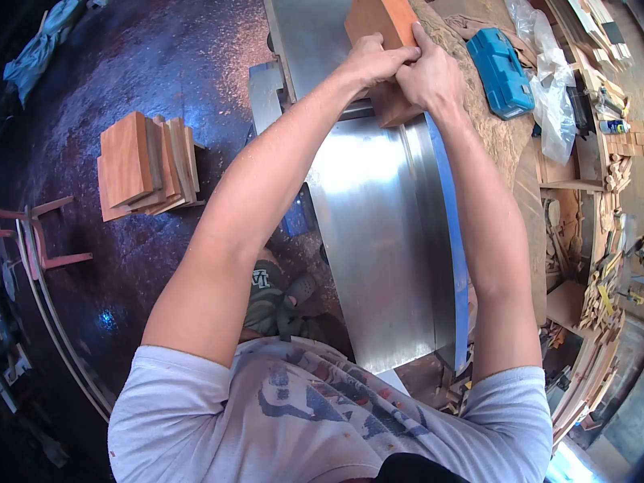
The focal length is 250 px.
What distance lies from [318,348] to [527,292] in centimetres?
44.6

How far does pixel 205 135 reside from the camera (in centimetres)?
107.7

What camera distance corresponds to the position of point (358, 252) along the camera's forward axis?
48.5cm

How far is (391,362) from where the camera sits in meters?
0.549

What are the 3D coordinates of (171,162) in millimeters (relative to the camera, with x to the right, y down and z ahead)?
(-539, -276, 733)

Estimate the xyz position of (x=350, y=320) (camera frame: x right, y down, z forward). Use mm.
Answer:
(59, 169, 513)

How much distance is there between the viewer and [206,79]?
1049 mm

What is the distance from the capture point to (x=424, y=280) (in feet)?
1.689

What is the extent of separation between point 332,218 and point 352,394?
0.311 meters

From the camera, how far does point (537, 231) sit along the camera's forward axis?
3.295ft

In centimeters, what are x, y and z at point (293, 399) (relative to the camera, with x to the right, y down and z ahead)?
(-2.7, 14.7, 19.7)

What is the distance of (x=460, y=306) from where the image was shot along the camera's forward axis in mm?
422

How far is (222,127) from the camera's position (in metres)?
1.082

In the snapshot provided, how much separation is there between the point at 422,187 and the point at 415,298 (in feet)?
0.813

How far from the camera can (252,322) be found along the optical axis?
0.549 metres
